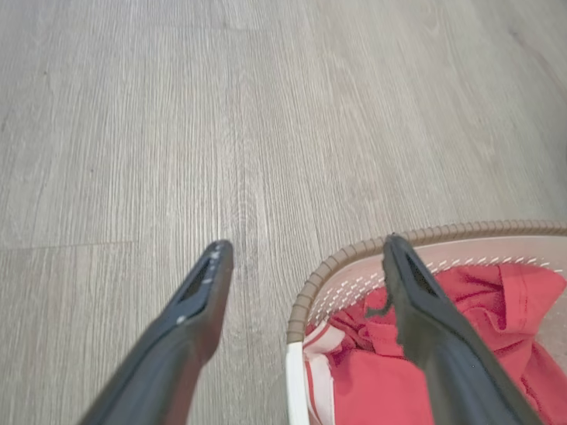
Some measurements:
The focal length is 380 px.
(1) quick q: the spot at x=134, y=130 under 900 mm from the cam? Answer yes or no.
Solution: Yes
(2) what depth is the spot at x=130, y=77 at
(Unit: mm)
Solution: 481
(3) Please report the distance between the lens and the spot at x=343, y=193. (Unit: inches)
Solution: 17.6
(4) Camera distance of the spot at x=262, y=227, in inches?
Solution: 16.5
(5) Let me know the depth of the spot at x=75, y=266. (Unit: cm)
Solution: 38.3
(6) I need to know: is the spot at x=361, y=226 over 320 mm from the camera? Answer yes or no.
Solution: Yes
